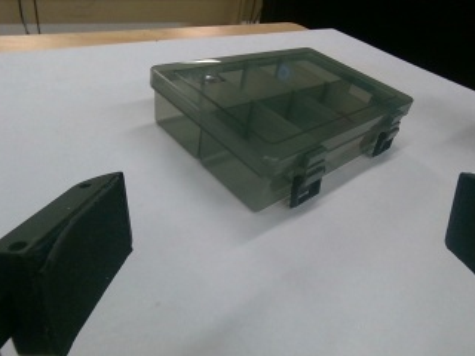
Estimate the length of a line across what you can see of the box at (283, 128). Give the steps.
Real span ≈ 19.5 cm
Edge pixels: (178, 141), (404, 114)
Span in pixels = √((404 − 178)² + (141 − 114)²) = 228 px
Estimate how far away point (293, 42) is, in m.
0.529
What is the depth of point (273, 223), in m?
0.209
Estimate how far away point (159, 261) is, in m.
0.170
